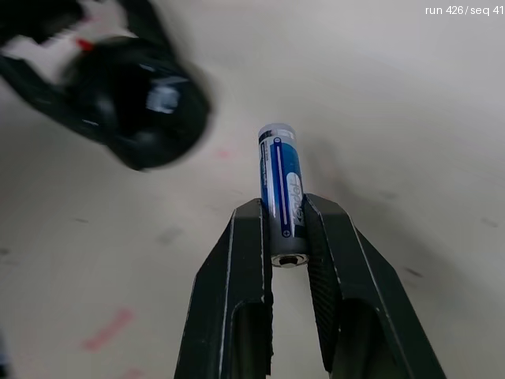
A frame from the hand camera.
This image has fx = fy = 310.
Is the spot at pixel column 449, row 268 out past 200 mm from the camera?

Nope

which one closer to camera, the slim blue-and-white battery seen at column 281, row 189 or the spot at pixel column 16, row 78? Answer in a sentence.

Of the slim blue-and-white battery seen at column 281, row 189 and the spot at pixel column 16, row 78, the lower depth value goes to the slim blue-and-white battery seen at column 281, row 189.

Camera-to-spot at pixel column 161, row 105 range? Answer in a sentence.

Along the camera's viewing axis, the spot at pixel column 161, row 105 is 154 mm out.

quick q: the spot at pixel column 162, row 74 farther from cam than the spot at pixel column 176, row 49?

Nope

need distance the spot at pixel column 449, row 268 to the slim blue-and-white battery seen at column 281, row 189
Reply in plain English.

Straight-line distance, the spot at pixel column 449, row 268 to the slim blue-and-white battery seen at column 281, row 189: 72 mm.

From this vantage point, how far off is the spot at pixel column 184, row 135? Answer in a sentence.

The camera sees the spot at pixel column 184, row 135 at a depth of 157 mm.

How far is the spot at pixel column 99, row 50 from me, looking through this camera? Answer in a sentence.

The distance between the lens and the spot at pixel column 99, row 50 is 161 mm.

